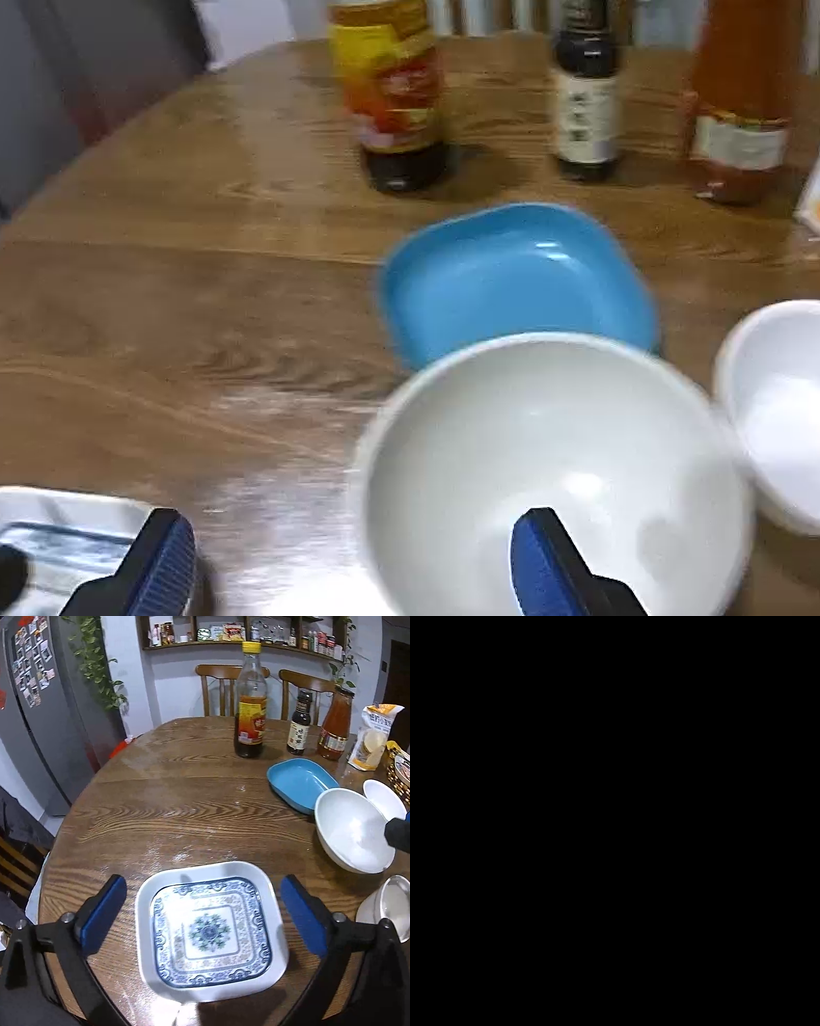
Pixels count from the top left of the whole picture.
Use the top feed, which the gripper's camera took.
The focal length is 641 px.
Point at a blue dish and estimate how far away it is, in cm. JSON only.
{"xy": [512, 283], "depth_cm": 34.2}
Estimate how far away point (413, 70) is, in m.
0.346
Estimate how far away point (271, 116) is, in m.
0.525
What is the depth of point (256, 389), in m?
0.336
